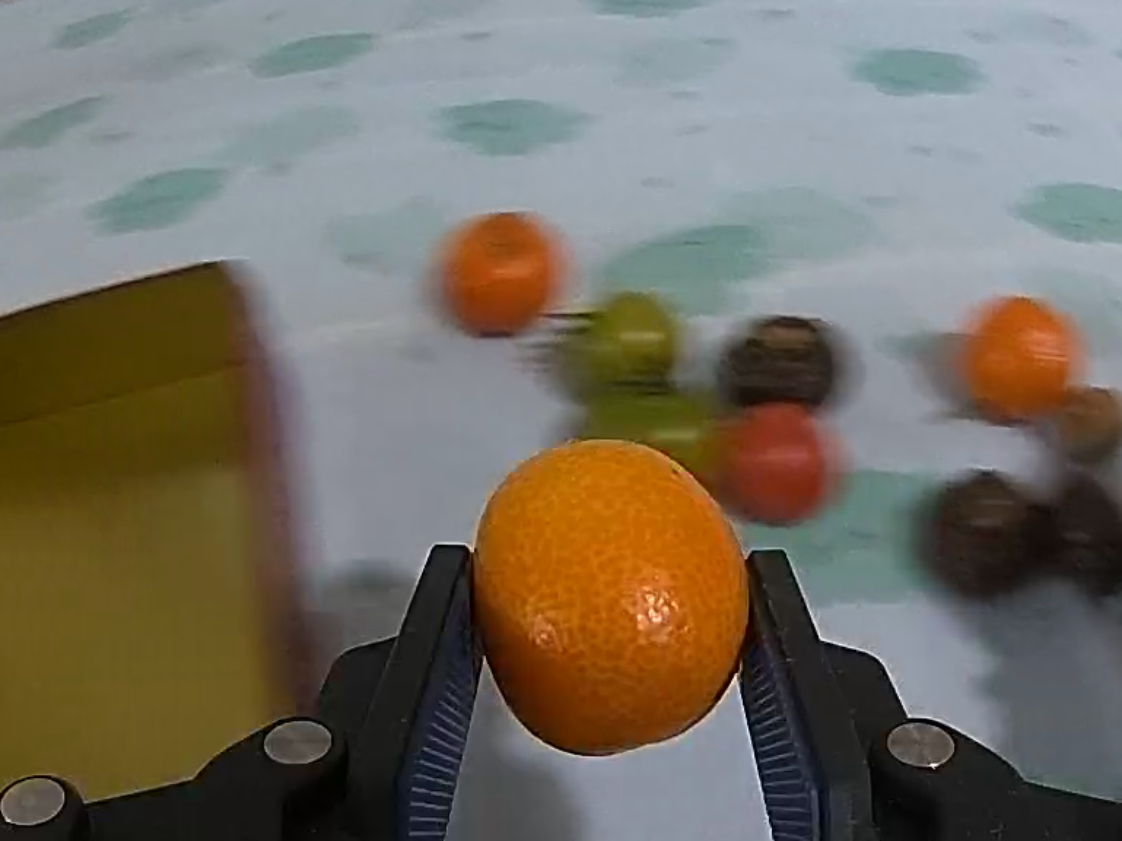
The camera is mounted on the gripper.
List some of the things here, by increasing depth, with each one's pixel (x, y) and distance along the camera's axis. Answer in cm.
- dark brown fruit: [981, 535]; 22.3 cm
- red tomato: [776, 463]; 23.8 cm
- green fruit: [679, 425]; 24.2 cm
- green fruit: [631, 339]; 26.2 cm
- dark brown fruit: [787, 358]; 26.4 cm

